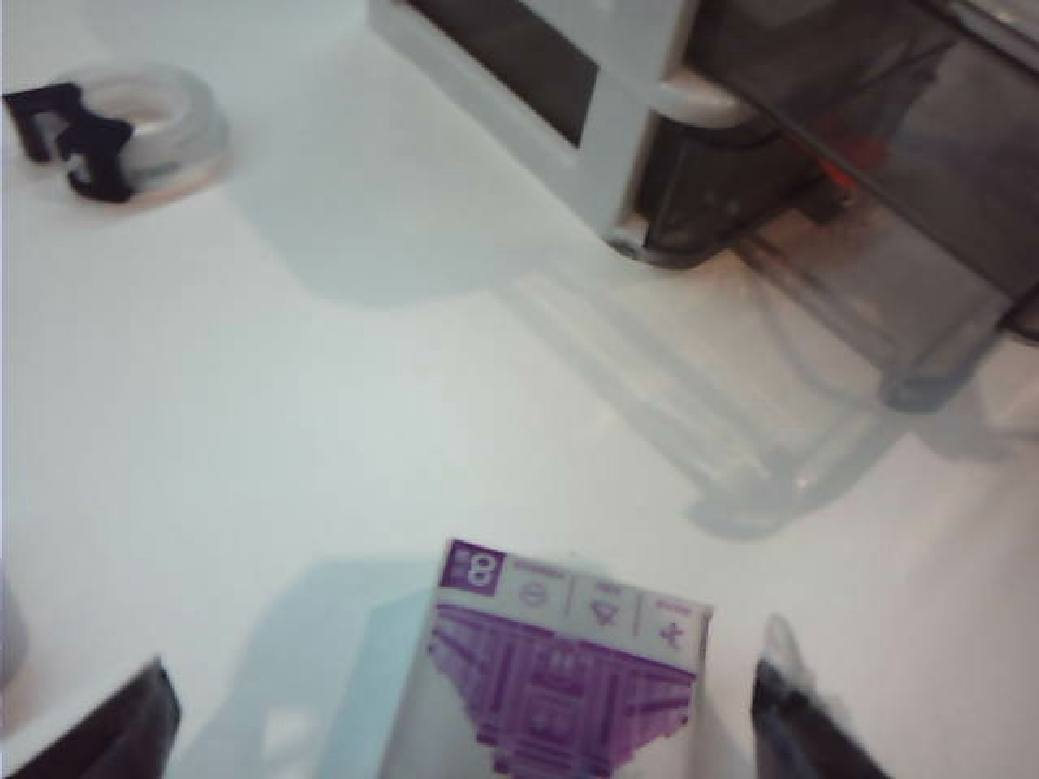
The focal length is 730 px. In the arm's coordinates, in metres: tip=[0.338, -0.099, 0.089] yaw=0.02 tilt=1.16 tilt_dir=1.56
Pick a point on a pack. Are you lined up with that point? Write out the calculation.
Pack: pixel (570, 664)
Where the gripper would land, going straight down: (459, 745)
Offset right in the picture ≈ 0.019 m
Offset up in the picture ≈ 0.014 m
Picture right, in the arm's axes = (cos(yaw), sin(yaw)) = (cos(0.02), sin(0.02)) = (1.000, 0.020)
Picture up, in the arm's axes = (-sin(yaw), cos(yaw)) = (-0.020, 1.000)
Move = offset right * picture right + offset up * picture up = 0.019 * (1.000, 0.020) + 0.014 * (-0.020, 1.000) = (0.019, 0.014) m
New position = tip + move = (0.338, -0.099) + (0.019, 0.014) = (0.357, -0.085) m
Distance to move = sqrt(0.019^2 + 0.014^2) = 0.024 m
Lined up (within 0.02 m)? 0.024 >= 0.02, so no
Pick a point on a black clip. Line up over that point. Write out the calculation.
Black clip: pixel (101, 151)
Where the gripper would land, going straight down: (459, 745)
Offset right in the picture ≈ -0.114 m
Offset up in the picture ≈ 0.154 m
Picture right, in the arm's axes = (cos(yaw), sin(yaw)) = (cos(0.02), sin(0.02)) = (1.000, 0.020)
Picture up, in the arm's axes = (-sin(yaw), cos(yaw)) = (-0.020, 1.000)
Move = offset right * picture right + offset up * picture up = -0.114 * (1.000, 0.020) + 0.154 * (-0.020, 1.000) = (-0.117, 0.152) m
New position = tip + move = (0.338, -0.099) + (-0.117, 0.152) = (0.221, 0.053) m
Distance to move = sqrt((-0.117)^2 + 0.152^2) = 0.192 m
Lined up already (within 0.02 m)? 0.192 >= 0.02, so no
